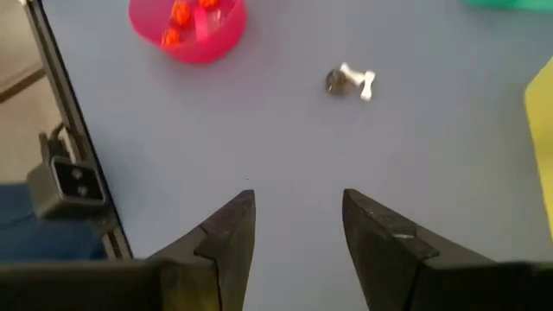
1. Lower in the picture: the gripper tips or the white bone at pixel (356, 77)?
The gripper tips
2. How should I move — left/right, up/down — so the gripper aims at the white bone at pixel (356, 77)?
Right: 61 millimetres, up: 33 millimetres
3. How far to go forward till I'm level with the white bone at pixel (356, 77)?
Approximately 165 millimetres
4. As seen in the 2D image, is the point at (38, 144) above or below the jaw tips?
Above
